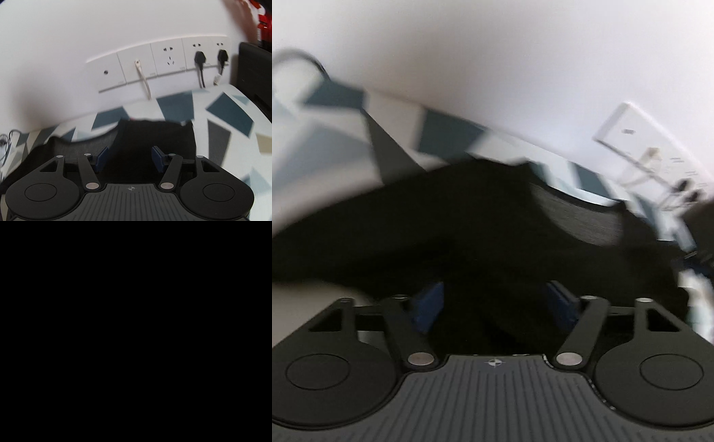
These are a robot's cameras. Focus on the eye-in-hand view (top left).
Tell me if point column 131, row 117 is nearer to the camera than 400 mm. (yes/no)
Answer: Yes
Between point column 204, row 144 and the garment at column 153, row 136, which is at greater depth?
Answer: I think the garment at column 153, row 136.
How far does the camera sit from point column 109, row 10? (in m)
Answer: 0.222 m.
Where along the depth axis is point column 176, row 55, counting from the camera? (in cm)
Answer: The depth is 28.7 cm.
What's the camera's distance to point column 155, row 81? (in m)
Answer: Estimated at 0.335 m.
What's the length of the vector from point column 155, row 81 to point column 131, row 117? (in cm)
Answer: About 11.9 cm apart.
